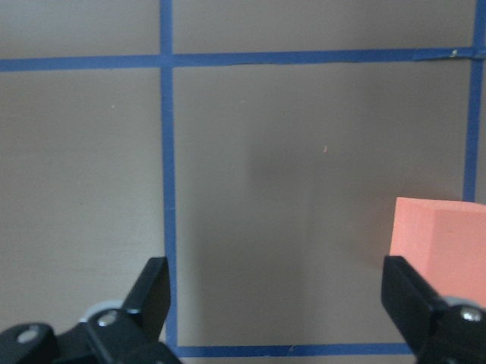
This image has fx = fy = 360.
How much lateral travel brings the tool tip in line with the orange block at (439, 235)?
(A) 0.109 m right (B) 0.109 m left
A

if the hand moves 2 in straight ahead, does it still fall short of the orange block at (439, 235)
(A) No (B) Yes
B

